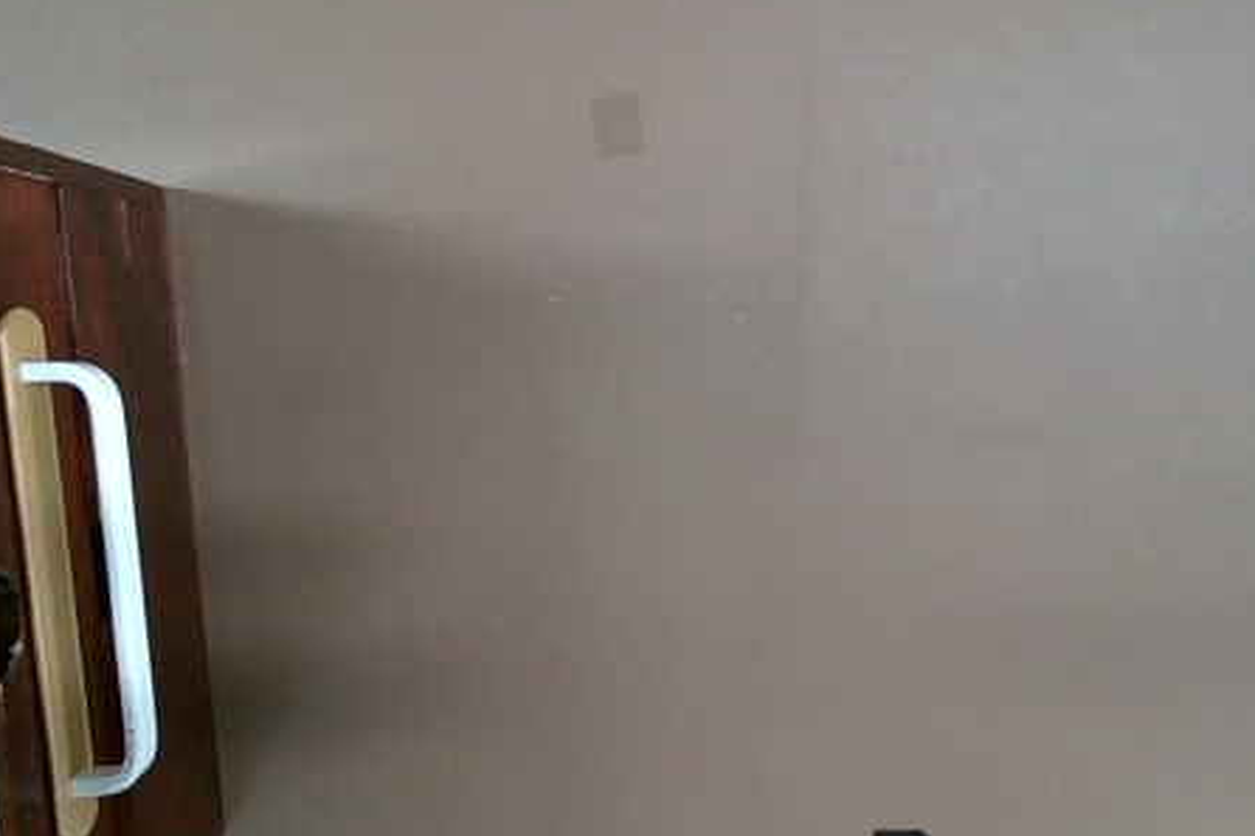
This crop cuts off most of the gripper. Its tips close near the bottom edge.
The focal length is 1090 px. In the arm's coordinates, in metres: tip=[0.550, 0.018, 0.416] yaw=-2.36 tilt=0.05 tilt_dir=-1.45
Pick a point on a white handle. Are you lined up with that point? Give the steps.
White handle: at (99, 781)
Going straight down, the gripper lands at: (573, 450)
Error right in the image ~ -0.188 m
Error up in the image ~ -0.108 m
Image right, in the arm's axes = (cos(yaw), sin(yaw)) = (cos(-2.36), sin(-2.36)) = (-0.710, -0.704)
Image up, in the arm's axes = (-sin(yaw), cos(yaw)) = (0.704, -0.710)
Move = error right * image right + error up * image up = -0.188 * (-0.710, -0.704) + (-0.108) * (0.704, -0.710) = (0.057, 0.209) m
Goal = tip + move = (0.550, 0.018) + (0.057, 0.209) = (0.607, 0.227) m
Length of the move = sqrt(0.057**2 + 0.209**2) = 0.217 m
Lined up (within 0.02 m)? 0.217 >= 0.02, so no
